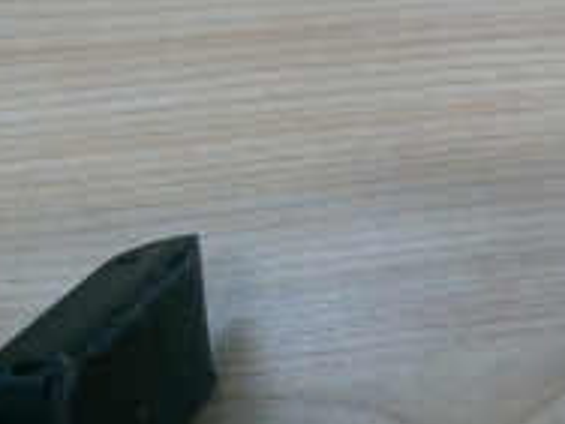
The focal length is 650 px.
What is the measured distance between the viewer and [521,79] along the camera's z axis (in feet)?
0.474

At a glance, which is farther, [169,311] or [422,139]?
[422,139]

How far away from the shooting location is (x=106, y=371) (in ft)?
0.243

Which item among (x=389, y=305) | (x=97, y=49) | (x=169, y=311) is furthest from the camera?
(x=97, y=49)

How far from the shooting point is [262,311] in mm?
129

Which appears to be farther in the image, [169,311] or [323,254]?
[323,254]

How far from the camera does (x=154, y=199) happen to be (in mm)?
141

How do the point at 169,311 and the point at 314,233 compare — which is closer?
the point at 169,311

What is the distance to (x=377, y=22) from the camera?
156 millimetres

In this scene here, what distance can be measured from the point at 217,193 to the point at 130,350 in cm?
6.5

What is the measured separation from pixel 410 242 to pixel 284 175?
0.099 feet

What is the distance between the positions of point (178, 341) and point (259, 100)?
7.3cm

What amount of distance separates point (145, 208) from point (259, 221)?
23 millimetres

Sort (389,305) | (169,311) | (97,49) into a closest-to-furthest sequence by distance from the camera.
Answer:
(169,311) < (389,305) < (97,49)

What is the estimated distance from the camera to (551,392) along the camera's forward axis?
0.115 meters

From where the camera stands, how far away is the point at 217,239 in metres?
0.136

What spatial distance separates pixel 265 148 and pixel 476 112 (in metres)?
0.047

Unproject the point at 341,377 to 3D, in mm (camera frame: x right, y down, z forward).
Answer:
(11, 31, 122)

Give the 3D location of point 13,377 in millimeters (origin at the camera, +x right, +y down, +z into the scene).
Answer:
(-25, 16, 68)

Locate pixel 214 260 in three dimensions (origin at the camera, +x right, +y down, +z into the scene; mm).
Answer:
(-13, 10, 135)

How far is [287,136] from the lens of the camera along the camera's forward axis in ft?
0.476

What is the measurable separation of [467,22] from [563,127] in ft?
0.116

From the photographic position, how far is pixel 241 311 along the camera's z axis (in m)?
0.130
